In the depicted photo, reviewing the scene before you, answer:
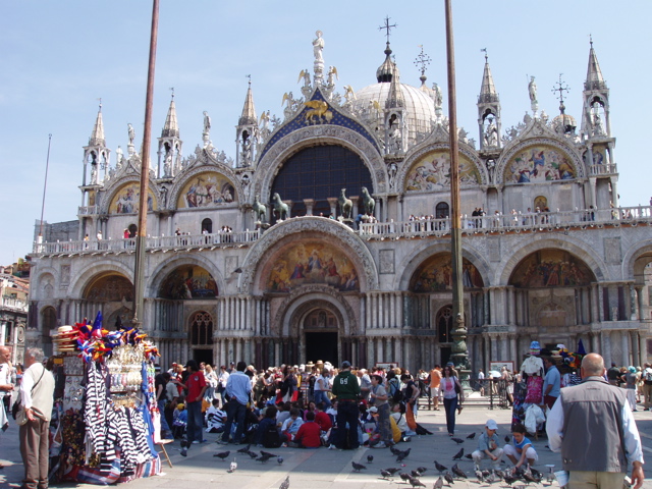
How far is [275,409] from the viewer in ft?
49.7

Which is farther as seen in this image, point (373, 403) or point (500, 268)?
point (500, 268)

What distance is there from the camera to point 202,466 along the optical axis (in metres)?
12.7

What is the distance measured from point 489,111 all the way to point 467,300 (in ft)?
31.6

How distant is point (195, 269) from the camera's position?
125ft

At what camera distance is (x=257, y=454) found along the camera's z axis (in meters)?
13.7

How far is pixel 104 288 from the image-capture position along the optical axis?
1550 inches

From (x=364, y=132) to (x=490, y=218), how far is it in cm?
837

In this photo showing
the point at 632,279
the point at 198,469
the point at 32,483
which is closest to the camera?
the point at 32,483

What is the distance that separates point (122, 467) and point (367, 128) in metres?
27.5

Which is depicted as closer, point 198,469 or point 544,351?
point 198,469

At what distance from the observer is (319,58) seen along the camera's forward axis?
38.5 meters

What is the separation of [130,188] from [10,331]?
2614cm

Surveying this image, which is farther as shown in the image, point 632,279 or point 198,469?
point 632,279

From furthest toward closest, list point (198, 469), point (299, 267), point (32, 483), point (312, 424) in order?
point (299, 267) > point (312, 424) > point (198, 469) > point (32, 483)

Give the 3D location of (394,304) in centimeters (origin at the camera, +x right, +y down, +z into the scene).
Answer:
(319, 277, 3275)

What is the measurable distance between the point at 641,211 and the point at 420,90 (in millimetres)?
27768

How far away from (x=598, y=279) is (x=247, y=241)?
16.5 meters

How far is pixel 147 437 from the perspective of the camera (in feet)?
38.8

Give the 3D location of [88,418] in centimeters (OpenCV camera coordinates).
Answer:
(-370, 270, 1095)

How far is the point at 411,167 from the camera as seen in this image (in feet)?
118

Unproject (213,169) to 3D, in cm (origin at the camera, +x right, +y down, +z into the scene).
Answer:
(-622, -414, 3894)

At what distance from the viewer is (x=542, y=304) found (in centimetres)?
3294
